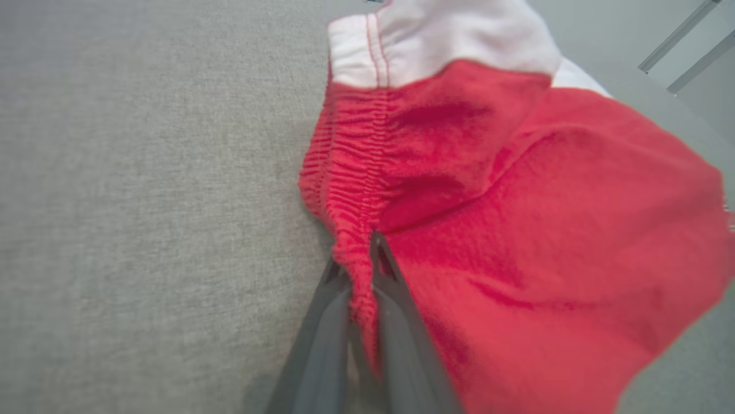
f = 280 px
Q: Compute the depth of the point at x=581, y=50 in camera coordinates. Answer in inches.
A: approximately 15.5 inches
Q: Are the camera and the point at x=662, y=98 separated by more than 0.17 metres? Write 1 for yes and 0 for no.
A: 1
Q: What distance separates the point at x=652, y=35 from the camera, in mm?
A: approximately 815 millimetres
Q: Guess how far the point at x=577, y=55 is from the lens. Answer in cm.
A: approximately 36.9 centimetres
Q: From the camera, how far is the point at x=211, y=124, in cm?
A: approximately 12.5 centimetres
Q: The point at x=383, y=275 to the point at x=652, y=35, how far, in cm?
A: approximately 127.3 centimetres
